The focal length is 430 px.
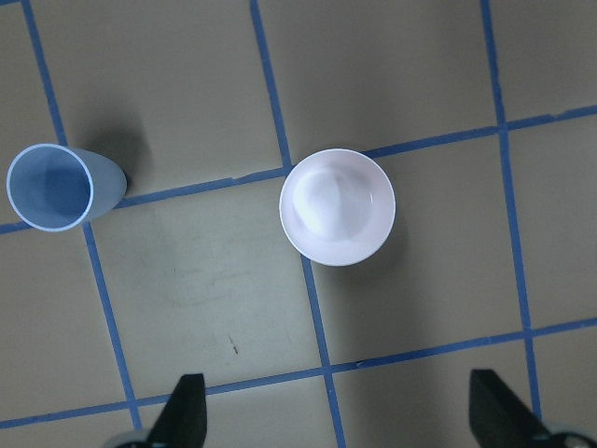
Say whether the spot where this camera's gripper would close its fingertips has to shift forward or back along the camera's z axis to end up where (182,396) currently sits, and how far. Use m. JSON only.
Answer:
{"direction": "back", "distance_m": 0.032}

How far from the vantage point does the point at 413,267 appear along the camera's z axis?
50.0cm

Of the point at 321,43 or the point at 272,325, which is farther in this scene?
the point at 272,325

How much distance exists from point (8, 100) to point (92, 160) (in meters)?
0.161

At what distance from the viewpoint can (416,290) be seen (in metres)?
0.504

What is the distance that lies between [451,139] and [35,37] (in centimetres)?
46.8

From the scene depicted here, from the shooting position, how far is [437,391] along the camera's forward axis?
521mm

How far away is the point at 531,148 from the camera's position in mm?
480

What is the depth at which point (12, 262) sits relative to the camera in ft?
1.663

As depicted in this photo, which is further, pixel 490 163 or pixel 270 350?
pixel 270 350

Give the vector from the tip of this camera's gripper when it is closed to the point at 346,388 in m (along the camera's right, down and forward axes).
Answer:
(0.043, 0.139, 0.362)

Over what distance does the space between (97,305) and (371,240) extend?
0.330m

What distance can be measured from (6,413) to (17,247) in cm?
21.3

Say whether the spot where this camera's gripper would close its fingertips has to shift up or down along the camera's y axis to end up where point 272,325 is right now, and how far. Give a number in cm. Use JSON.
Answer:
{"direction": "down", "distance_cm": 6.0}

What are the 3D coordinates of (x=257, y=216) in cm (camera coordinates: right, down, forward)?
(-4.9, -1.1, 49.4)

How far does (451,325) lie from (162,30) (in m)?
0.465

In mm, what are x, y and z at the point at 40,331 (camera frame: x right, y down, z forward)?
(-312, 127, 518)

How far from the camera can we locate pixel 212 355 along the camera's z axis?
1.703 feet

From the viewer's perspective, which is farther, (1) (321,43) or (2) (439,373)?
(2) (439,373)

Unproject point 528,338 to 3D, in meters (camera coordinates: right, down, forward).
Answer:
(0.269, 0.133, 0.511)

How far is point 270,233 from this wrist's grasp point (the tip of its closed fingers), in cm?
34.4

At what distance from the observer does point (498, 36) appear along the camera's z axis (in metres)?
0.464

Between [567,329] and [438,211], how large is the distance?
0.211 meters

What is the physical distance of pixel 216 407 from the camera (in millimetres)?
528

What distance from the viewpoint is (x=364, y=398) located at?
20.62 inches
